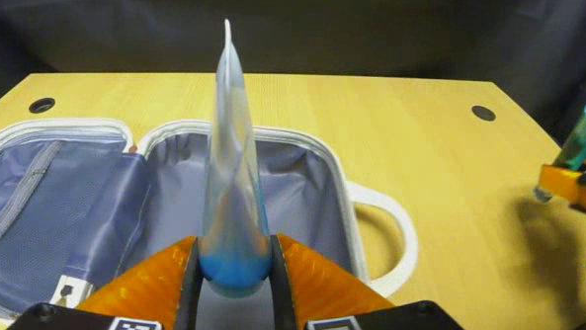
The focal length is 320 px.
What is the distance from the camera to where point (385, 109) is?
51.6cm

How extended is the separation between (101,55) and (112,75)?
0.174 ft

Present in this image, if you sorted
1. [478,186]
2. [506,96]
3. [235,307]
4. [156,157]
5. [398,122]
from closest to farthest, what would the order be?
[235,307] → [156,157] → [478,186] → [398,122] → [506,96]

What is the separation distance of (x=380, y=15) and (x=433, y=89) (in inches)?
8.11

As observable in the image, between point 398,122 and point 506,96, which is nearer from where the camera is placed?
point 398,122

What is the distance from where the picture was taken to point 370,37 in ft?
1.71

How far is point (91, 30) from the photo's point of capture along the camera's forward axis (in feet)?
1.49

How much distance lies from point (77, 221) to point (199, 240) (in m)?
0.19

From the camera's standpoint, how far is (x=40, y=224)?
22.4cm

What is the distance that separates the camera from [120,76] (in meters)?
0.53

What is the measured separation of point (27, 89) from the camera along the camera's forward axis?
46.0cm

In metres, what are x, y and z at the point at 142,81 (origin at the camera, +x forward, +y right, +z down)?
(0.526, -0.286, -0.174)

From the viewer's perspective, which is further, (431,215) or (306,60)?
(306,60)

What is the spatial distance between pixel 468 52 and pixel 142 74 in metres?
0.69

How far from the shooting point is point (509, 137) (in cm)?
47.4

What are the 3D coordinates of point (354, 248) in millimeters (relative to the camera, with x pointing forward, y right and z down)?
(234, 49, 75)

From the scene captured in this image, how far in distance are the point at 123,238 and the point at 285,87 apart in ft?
1.37

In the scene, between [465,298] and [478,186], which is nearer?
[465,298]

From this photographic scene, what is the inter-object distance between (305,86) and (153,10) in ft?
1.05

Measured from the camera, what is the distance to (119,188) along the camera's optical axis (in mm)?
242

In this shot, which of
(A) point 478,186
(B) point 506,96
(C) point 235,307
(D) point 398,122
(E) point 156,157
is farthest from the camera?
(B) point 506,96

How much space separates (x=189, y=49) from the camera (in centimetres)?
51.4

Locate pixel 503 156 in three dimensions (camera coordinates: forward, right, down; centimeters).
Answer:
(43.5, 34.9, 0.6)
